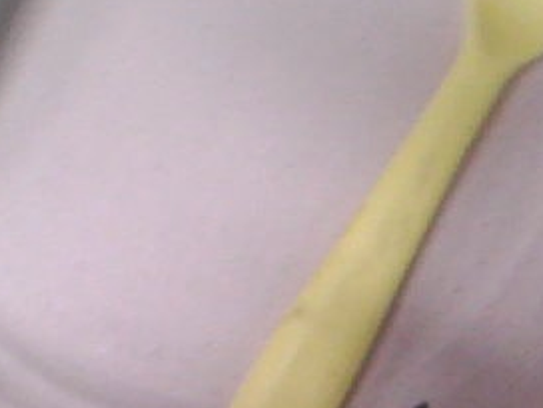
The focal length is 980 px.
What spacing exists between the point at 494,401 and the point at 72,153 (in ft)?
0.371

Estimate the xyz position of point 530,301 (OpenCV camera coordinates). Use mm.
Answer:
(60, 23, 230)

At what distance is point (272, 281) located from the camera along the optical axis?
0.232 m

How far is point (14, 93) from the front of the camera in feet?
0.773

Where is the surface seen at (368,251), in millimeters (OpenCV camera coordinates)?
(22, 11, 225)

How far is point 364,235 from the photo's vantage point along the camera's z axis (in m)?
0.225

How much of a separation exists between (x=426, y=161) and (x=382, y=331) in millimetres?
41

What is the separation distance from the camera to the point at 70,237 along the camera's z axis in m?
0.233

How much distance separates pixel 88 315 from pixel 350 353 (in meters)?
0.062

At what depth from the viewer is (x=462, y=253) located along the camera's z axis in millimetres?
233

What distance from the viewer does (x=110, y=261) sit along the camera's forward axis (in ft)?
0.763

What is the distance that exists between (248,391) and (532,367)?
0.064 metres

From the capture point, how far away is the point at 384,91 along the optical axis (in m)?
0.236

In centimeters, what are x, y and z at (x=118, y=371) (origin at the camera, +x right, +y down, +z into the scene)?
(-3.6, 3.9, 23.1)

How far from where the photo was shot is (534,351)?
22.1 cm

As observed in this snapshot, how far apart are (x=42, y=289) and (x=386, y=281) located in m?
0.081

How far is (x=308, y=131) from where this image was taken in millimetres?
235

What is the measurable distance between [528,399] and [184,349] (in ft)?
0.258
